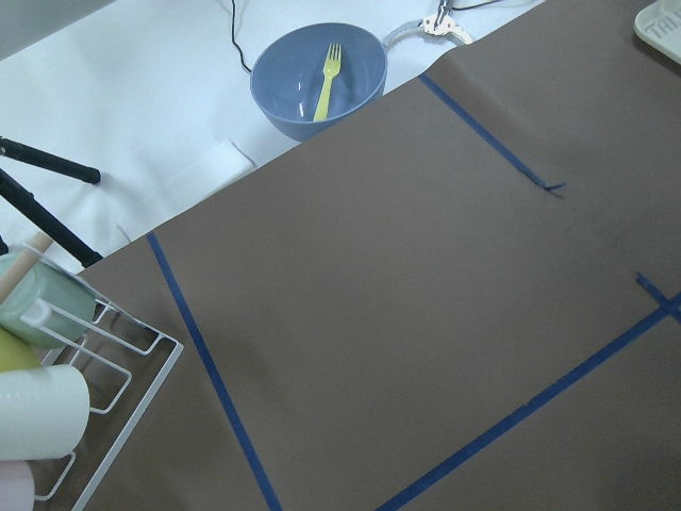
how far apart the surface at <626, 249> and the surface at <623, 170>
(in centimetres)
Roughly 9.8 centimetres in a straight line.
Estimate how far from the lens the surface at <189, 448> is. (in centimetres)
47.0 centimetres from the camera.
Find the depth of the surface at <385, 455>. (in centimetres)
Looks like 44.0 centimetres.
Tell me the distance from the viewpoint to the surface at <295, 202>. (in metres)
0.583 metres from the camera.
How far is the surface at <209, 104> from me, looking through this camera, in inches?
Somewhere near 32.8 inches.
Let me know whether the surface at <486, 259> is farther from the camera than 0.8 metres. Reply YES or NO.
NO
